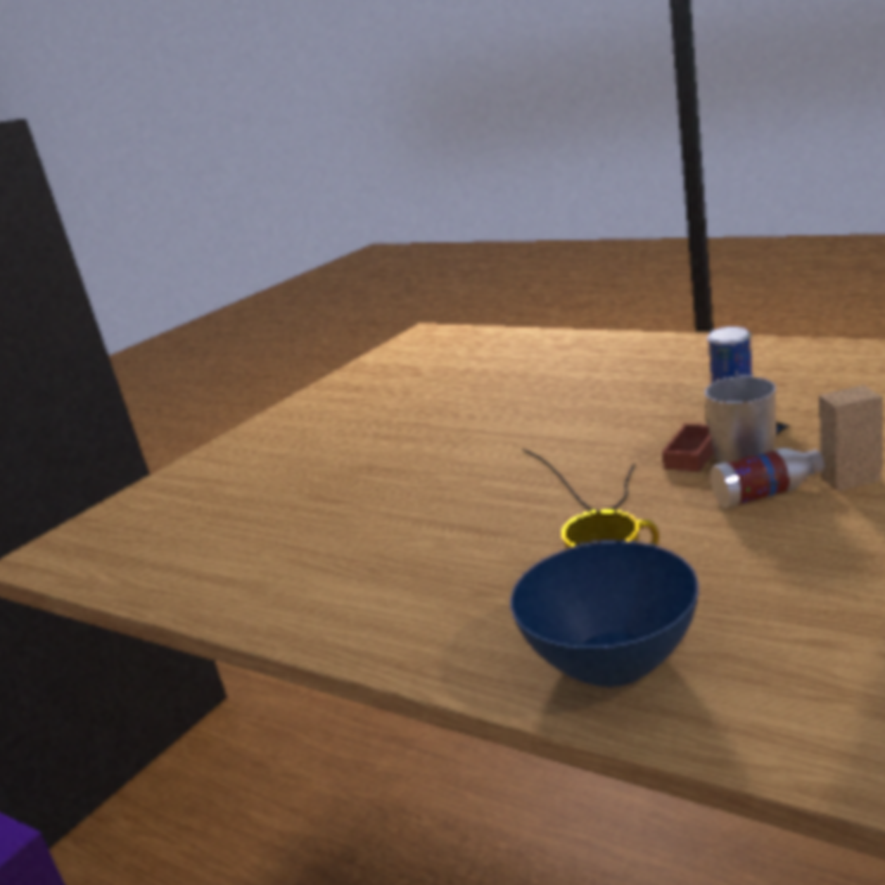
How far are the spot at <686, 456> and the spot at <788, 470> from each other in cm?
16.3
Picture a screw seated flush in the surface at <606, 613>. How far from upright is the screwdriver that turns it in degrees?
48
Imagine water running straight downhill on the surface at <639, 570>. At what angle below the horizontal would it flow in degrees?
66
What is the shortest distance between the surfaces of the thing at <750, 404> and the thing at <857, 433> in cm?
5.9
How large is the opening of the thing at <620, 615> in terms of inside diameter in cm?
18.5
